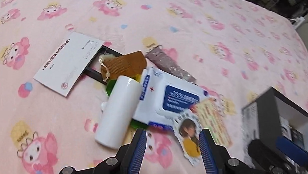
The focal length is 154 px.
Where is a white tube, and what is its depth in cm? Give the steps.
Position in the image: (117, 110)
Opposite edges: (104, 106), (132, 117)
Size in pixels = sqrt((132 - 104)^2 + (117 - 106)^2) = 30 px
Actual size ≈ 4.3 cm
Distance = focal length * actual size / size in pixels = 154 * 4.3 / 30 = 22.1 cm
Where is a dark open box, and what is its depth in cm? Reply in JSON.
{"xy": [264, 115], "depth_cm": 29.6}
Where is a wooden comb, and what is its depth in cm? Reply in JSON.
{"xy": [125, 64], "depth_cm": 27.7}
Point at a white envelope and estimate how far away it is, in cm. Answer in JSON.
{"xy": [69, 62], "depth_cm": 23.3}
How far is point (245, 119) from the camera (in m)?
0.352
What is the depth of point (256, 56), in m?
0.554
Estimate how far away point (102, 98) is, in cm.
24.4
